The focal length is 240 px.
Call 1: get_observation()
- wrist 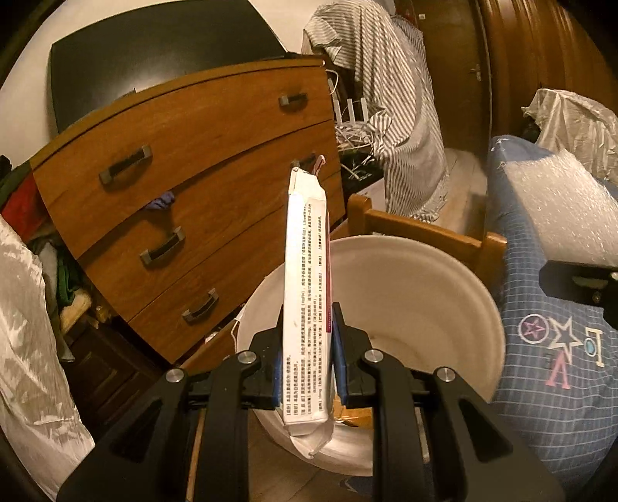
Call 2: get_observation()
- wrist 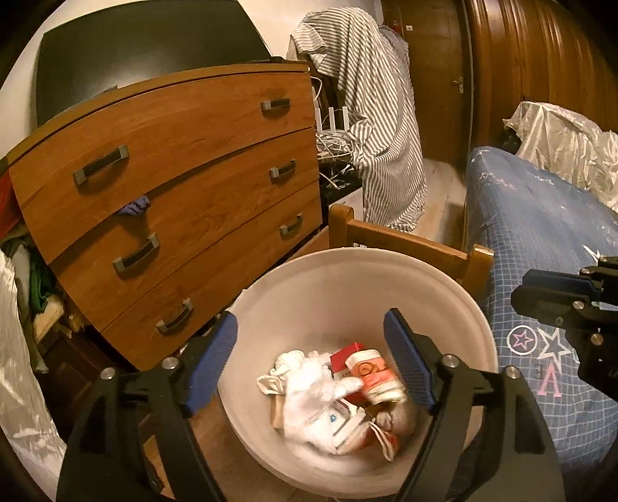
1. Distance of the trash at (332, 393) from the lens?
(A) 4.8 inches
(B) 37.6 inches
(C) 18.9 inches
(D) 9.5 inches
D
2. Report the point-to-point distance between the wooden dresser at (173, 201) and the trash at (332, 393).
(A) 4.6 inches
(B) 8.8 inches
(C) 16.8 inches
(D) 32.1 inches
C
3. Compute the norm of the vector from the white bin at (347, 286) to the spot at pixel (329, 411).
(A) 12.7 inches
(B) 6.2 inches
B
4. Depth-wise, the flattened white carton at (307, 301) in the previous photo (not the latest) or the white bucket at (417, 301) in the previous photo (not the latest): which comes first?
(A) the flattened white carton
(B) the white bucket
A
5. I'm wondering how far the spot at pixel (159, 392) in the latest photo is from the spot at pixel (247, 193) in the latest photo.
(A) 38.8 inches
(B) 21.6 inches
B
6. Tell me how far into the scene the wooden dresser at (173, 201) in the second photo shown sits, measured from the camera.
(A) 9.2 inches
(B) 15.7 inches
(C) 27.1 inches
B
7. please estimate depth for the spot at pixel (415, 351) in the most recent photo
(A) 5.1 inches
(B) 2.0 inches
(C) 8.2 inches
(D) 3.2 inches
D
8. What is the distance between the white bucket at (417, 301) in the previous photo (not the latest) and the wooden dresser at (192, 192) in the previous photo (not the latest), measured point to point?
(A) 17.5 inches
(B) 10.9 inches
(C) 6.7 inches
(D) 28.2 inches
A
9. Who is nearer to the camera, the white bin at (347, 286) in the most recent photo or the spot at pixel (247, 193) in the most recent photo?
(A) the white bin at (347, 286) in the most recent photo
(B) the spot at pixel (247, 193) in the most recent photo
A
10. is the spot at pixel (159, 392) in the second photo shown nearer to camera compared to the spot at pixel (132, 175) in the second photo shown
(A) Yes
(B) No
A
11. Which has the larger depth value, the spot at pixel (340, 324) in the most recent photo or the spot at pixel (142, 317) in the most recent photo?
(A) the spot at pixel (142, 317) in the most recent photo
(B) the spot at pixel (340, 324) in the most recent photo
A
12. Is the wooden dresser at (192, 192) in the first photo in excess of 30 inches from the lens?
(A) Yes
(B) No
B
